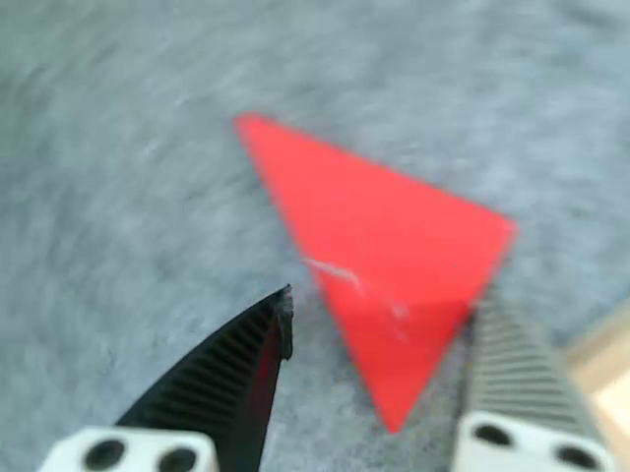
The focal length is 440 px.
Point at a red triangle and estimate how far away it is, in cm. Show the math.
Location: (401, 255)
Edges: (315, 274), (463, 200)
Size in the image = √((463 - 315)² + (274 - 200)²) = 165 px
Actual size ≈ 4.2 cm
Depth = focal length × actual size / size in the image = 440 × 4.2 / 165 = 11.2 cm
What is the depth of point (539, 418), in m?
0.077
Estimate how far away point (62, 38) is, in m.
0.108
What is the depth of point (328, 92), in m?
0.105
